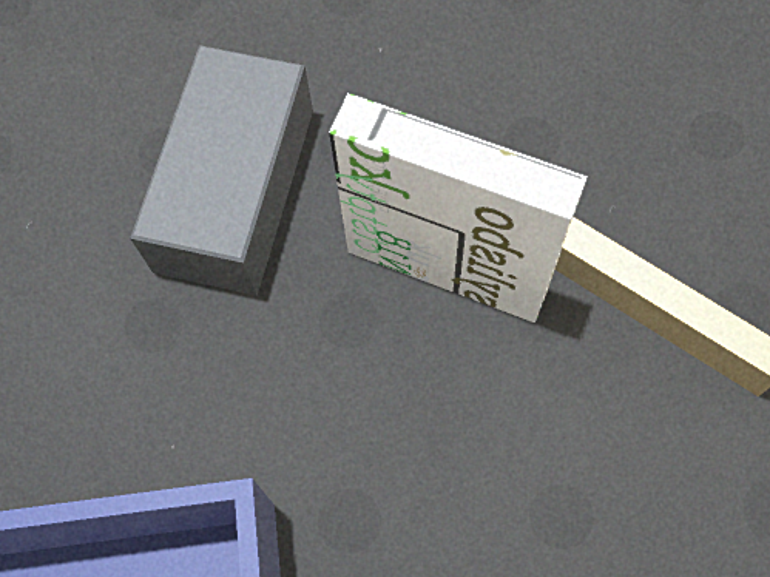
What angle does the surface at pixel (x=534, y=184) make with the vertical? 90°
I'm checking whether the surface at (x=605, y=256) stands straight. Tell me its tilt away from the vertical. 90°
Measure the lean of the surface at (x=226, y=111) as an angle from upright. 90°
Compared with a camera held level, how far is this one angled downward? 70°
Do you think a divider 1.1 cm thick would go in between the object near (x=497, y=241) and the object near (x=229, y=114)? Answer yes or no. Yes
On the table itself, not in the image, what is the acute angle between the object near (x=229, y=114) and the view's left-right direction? 77°
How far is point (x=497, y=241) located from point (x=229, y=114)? 7.8 cm
